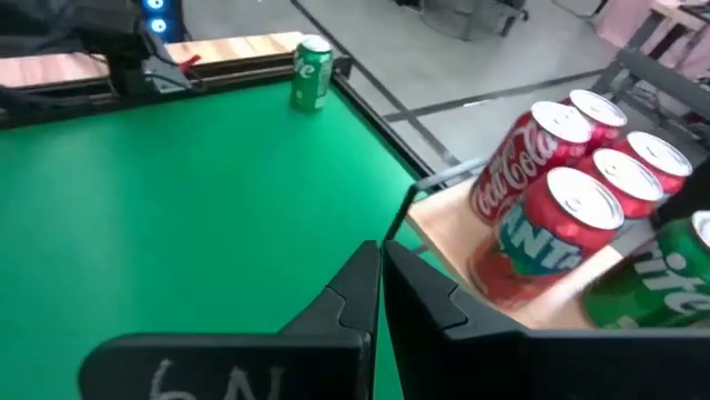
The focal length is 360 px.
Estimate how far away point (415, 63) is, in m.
2.64
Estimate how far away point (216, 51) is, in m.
0.74
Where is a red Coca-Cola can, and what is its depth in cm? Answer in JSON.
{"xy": [544, 145], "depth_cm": 30.1}
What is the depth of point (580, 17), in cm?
411.3
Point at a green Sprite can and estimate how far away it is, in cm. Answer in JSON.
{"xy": [314, 50], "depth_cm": 59.3}
